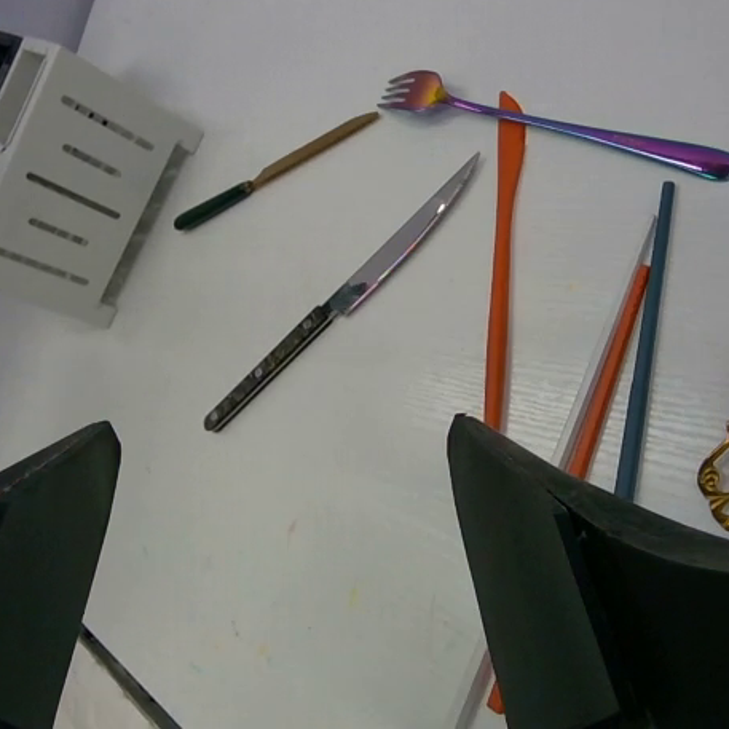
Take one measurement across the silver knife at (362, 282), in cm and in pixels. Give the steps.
Actual size ~ 22.0 cm
Edge pixels: (209, 430), (471, 178)
Size in pixels = sqrt((471 - 209)**2 + (430 - 178)**2) = 364 px
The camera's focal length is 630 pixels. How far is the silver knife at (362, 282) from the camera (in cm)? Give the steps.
Depth = focal length * actual size / size in pixels = 630 * 22.0 / 364 = 38.1 cm
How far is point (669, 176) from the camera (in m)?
0.26
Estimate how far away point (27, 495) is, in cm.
10.0
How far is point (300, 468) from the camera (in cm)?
35.4
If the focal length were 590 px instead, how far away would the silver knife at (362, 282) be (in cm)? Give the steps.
Depth = focal length * actual size / size in pixels = 590 * 22.0 / 364 = 35.7 cm
